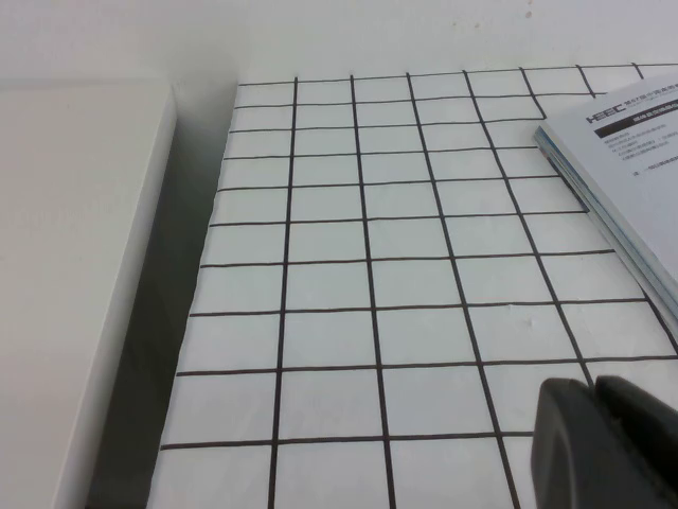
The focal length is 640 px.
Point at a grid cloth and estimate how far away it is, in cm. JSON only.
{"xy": [404, 269], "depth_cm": 37.8}
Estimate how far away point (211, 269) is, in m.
0.383
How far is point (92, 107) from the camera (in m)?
0.560
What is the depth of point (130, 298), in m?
0.397
